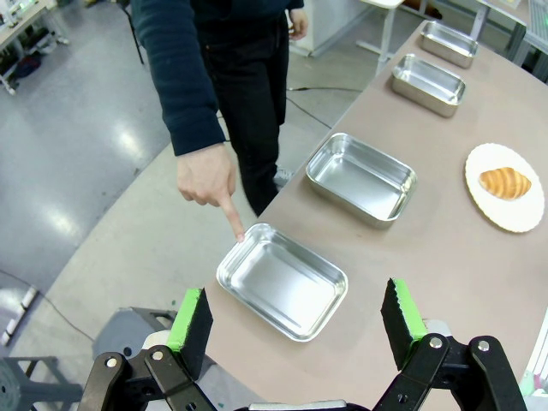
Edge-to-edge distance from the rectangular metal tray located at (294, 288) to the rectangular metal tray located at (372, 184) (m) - 0.096 m
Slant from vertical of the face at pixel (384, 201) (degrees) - 90 degrees
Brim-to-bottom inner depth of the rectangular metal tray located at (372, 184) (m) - 0.055 m
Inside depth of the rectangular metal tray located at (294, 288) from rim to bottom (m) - 0.050 m
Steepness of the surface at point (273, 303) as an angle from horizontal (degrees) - 1 degree
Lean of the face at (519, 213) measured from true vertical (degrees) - 85 degrees
